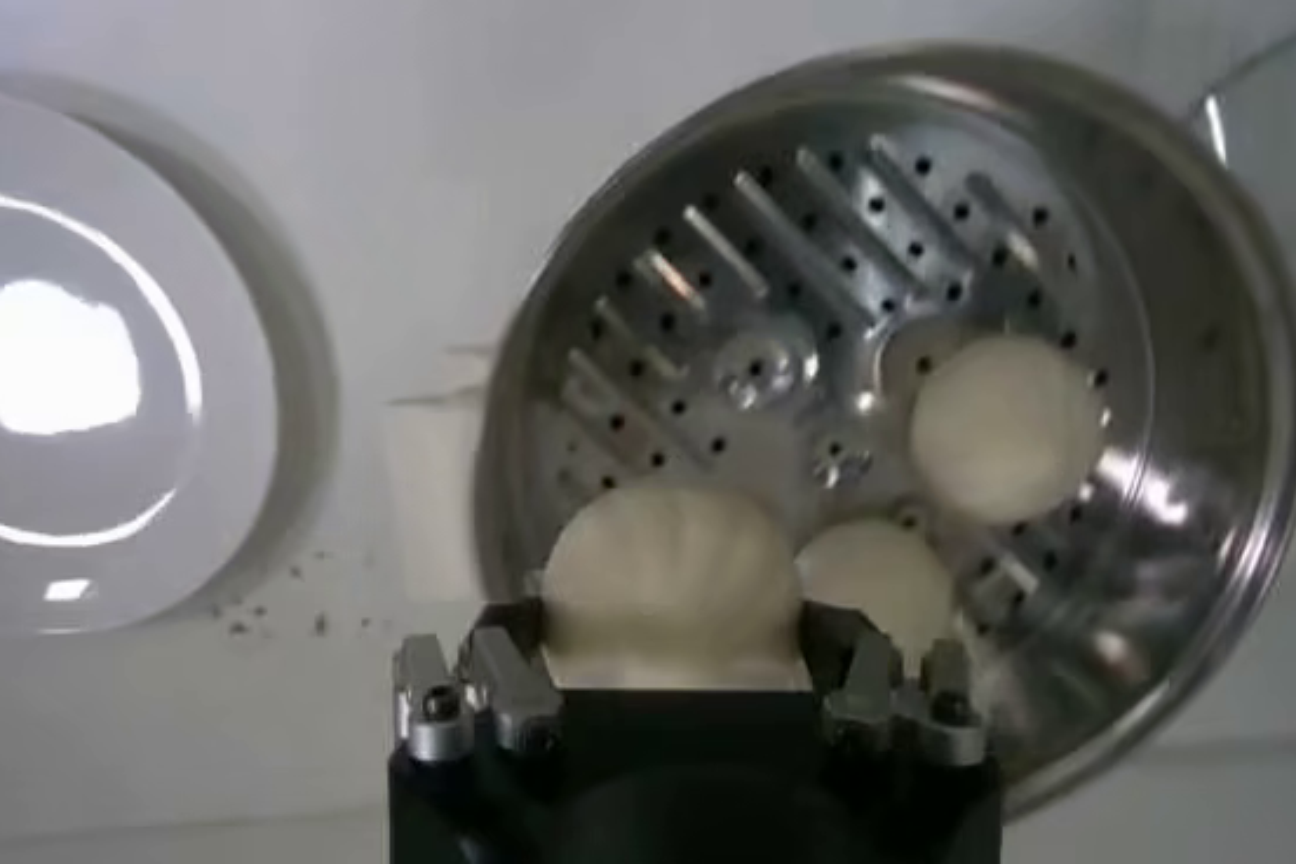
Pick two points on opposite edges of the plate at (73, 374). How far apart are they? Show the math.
Actual size ≈ 30.9 cm
Edges: (75, 120), (75, 630)
Size in pixels = 630 − 120 = 510 px
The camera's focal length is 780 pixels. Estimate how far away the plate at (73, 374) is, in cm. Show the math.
Depth = focal length × actual size ÷ size in pixels = 780 × 30.9 ÷ 510 = 47.3 cm
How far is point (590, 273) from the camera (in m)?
0.315
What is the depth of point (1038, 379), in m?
0.300
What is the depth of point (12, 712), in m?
0.527
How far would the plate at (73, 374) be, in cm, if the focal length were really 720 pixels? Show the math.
Depth = focal length × actual size ÷ size in pixels = 720 × 30.9 ÷ 510 = 43.6 cm
